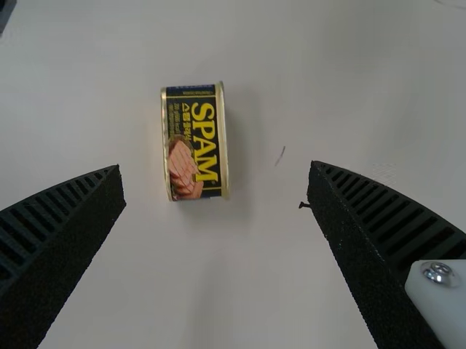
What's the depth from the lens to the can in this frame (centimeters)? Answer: Around 23.0 cm.
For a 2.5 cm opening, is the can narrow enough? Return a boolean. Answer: False
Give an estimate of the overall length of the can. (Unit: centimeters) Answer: It measures roughly 9.1 cm.
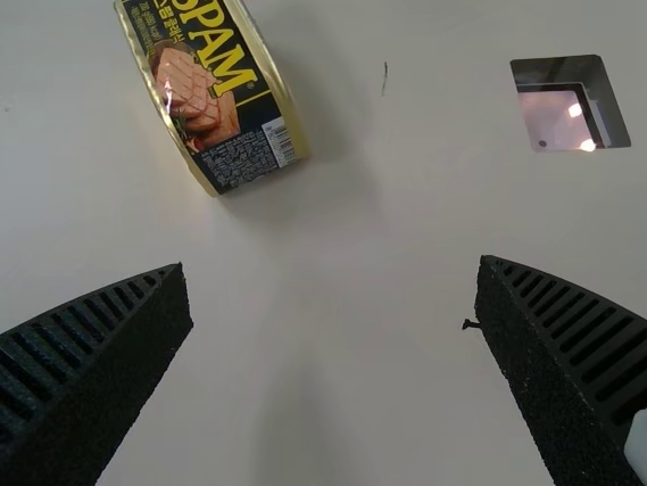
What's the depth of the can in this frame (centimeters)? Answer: Around 17.7 cm.
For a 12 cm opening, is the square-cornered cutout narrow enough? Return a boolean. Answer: True
